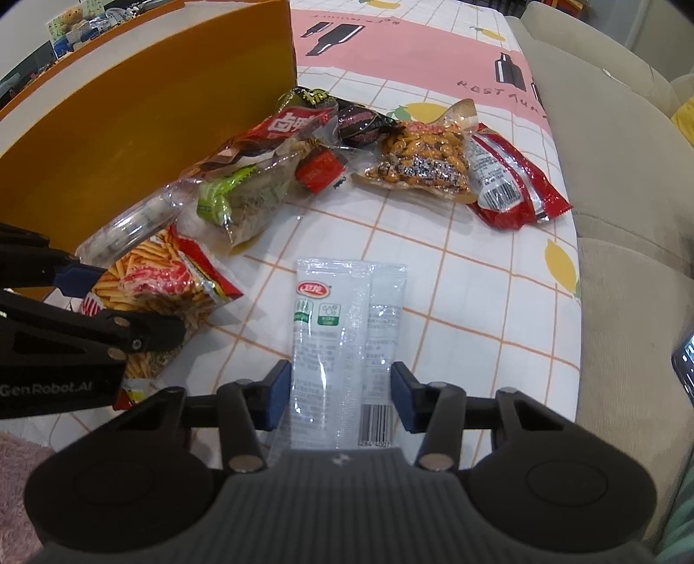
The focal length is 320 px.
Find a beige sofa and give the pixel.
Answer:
(616, 174)

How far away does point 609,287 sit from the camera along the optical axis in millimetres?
203

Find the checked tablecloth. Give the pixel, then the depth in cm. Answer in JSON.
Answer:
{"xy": [477, 304], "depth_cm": 18.7}

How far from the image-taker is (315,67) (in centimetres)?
32.1

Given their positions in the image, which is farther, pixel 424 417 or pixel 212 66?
pixel 212 66

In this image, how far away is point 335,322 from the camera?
0.150 metres

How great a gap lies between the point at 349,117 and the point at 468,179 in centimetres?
9.7

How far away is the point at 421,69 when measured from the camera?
327 millimetres

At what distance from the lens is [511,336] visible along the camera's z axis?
178mm

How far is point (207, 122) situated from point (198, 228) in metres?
0.101

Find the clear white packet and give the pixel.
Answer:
(343, 330)

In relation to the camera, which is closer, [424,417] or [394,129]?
[424,417]

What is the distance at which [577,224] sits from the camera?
23.8 centimetres

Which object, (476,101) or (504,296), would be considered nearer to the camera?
(504,296)

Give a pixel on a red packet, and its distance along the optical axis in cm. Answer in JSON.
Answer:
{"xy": [512, 187], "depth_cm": 20.3}

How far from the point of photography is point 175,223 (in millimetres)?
168

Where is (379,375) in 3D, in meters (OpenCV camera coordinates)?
(0.017, 0.037, 0.142)

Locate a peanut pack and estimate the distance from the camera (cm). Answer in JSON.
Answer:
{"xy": [425, 161], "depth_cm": 21.0}

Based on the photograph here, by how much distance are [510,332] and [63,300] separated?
0.319 metres

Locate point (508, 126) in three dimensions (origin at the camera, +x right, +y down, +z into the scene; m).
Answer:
(0.172, -0.172, 0.272)

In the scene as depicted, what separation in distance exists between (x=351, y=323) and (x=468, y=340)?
0.075 m

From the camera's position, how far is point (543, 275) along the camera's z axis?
0.197 meters
